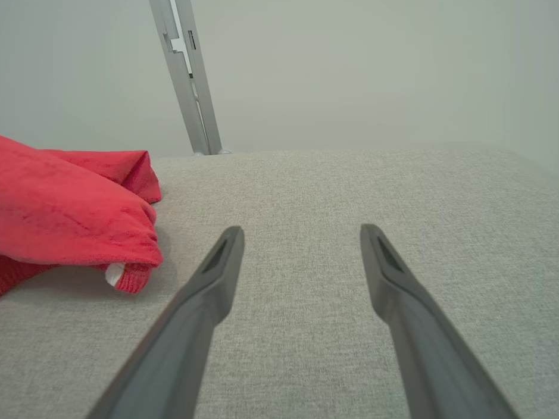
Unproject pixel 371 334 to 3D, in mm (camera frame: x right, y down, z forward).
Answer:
(58, 78, 180)

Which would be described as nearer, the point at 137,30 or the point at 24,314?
the point at 24,314

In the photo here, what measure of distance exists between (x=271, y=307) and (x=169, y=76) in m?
0.618

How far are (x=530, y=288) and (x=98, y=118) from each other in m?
0.832

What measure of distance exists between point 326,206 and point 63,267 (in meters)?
0.236

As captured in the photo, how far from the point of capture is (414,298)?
75 millimetres

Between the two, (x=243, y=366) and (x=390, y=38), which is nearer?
(x=243, y=366)

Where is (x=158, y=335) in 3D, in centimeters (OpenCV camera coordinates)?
(-2.7, 2.8, 6.6)

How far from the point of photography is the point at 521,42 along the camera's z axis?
1.925 ft

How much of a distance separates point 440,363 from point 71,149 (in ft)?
2.954

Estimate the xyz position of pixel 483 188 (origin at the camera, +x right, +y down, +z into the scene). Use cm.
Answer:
(21.7, -2.2, 30.1)

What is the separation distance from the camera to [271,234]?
0.261 m

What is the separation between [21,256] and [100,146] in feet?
2.120

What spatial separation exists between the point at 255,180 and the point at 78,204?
18.3 cm

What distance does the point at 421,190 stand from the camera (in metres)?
0.302

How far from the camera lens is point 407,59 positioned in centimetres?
61.4

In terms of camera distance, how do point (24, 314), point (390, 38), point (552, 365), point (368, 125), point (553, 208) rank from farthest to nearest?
point (368, 125) > point (390, 38) > point (553, 208) > point (24, 314) > point (552, 365)

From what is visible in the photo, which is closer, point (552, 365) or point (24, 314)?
point (552, 365)

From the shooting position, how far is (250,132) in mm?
721

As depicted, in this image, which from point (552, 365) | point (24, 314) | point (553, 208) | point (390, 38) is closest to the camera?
point (552, 365)

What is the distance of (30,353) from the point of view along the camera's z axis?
19.0 cm

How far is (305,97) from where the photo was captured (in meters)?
0.665

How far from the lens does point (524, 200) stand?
28.0 cm
